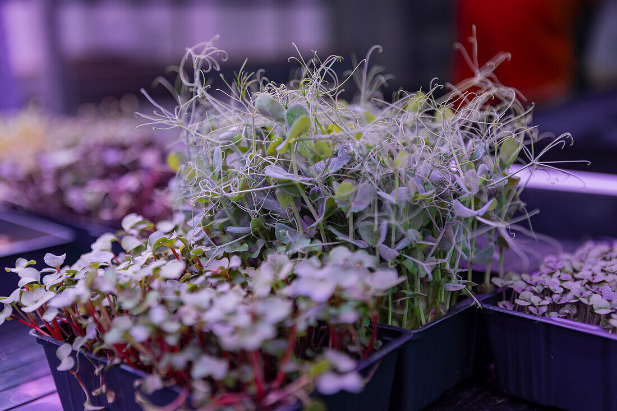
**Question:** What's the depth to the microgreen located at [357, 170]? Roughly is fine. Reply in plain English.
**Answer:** Estimated at 37 centimetres.

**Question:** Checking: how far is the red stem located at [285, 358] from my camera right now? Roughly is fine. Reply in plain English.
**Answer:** The red stem located at [285, 358] sits about 30 centimetres away.

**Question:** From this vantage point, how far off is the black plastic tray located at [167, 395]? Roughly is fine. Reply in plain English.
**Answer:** Depth: 32 centimetres.

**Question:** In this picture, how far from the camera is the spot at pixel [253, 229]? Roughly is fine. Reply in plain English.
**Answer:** About 39 centimetres from the camera.

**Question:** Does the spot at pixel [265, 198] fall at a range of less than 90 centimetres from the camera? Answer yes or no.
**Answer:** Yes

